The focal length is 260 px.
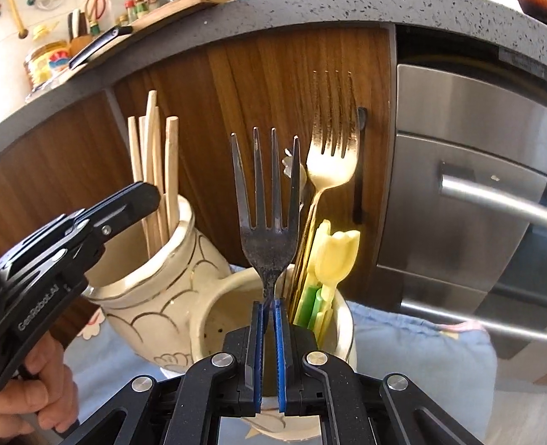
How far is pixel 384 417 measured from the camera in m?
0.054

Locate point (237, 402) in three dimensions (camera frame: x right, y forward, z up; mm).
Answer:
(-10, 60, -51)

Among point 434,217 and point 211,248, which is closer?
point 211,248

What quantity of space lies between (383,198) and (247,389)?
0.286m

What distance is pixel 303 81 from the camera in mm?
254

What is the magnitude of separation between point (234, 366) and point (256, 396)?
0.013 meters

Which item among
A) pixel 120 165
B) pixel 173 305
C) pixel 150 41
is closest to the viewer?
pixel 173 305

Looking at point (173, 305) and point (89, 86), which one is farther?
point (89, 86)

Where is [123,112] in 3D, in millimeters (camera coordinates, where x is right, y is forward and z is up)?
(-288, 410, 220)

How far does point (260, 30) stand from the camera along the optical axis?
0.212 metres

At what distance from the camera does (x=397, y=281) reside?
1.222 feet

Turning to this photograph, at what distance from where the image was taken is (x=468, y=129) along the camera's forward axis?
19.6 centimetres

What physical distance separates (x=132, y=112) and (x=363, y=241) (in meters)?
0.454

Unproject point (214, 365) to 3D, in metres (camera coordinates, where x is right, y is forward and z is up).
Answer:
(-0.019, 0.071, -0.044)

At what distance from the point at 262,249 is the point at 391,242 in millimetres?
278

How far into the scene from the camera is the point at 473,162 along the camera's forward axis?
0.697 feet

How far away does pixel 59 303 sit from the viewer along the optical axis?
7.6 cm

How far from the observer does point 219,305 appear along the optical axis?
0.136 m

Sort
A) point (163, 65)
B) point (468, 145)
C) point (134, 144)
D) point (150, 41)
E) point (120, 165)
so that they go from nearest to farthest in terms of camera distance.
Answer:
point (134, 144) → point (468, 145) → point (150, 41) → point (163, 65) → point (120, 165)

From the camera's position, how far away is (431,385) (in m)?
0.157

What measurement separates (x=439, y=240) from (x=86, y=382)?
471 mm

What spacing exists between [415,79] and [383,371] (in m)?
0.270

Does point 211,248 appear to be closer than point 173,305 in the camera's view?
No
